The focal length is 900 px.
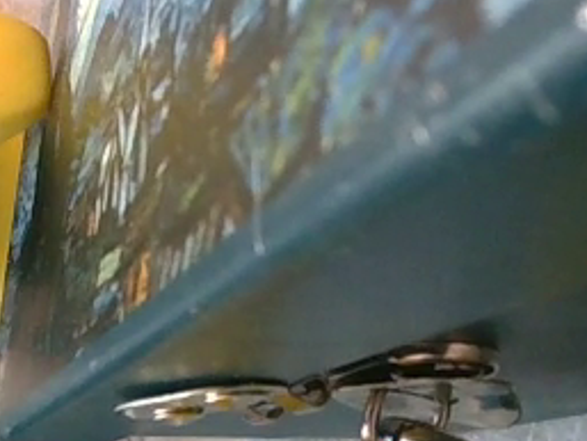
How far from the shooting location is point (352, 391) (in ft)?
0.279

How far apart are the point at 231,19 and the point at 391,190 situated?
0.026 metres

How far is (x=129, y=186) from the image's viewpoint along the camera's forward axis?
83 mm

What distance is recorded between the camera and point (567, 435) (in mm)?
130

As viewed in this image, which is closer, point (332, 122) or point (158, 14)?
point (332, 122)

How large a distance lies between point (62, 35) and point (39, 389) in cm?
5.9

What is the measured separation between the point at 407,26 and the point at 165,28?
0.042 meters

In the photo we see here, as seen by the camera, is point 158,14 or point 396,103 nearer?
point 396,103

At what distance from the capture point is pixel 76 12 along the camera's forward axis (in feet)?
0.423

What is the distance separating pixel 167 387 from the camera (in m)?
0.088

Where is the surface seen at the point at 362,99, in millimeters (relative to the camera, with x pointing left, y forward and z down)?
(-3, 44, -6)

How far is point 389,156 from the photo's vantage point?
0.041 metres

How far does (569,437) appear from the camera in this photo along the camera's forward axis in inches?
5.08

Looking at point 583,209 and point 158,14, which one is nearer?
point 583,209

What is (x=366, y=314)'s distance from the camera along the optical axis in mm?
62

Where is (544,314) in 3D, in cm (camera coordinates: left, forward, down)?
(-1.8, 6.3, 0.7)

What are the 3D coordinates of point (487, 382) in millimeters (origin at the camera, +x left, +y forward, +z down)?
(-19, 85, 15)

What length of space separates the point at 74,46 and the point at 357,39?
0.089m

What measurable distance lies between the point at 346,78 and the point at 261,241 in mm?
12

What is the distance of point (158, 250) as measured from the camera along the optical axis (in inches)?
2.77
